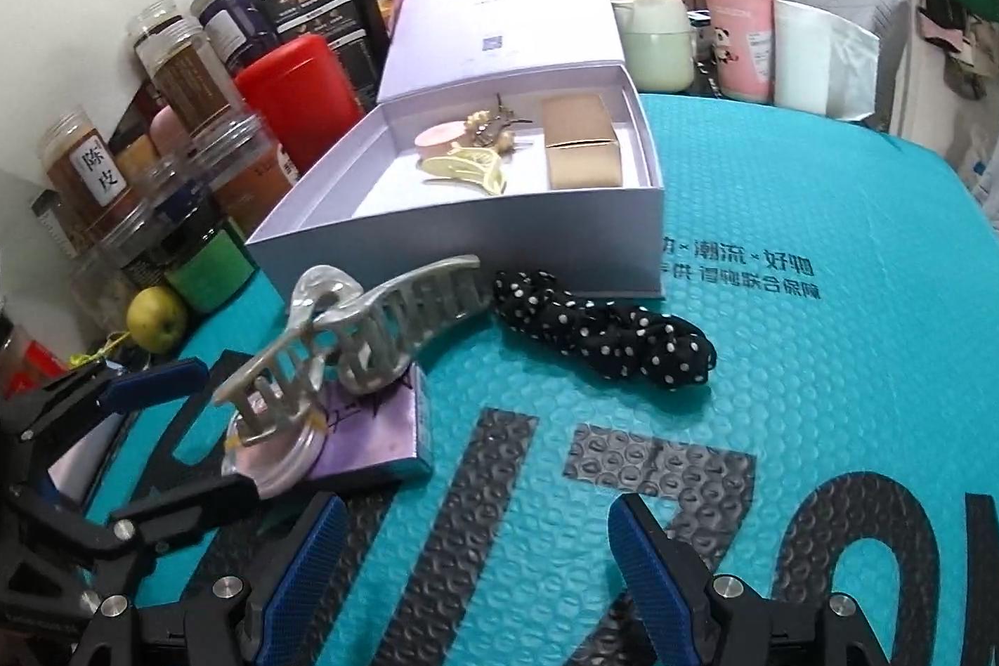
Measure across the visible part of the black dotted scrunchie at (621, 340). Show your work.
True size: about 2.6 cm
Opposite edges: (590, 365), (611, 302)
Apparent size = sqrt((611 - 590)^2 + (365 - 302)^2) = 66 px
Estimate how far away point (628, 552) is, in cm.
10.0
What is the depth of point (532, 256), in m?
0.186
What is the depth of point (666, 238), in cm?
21.0
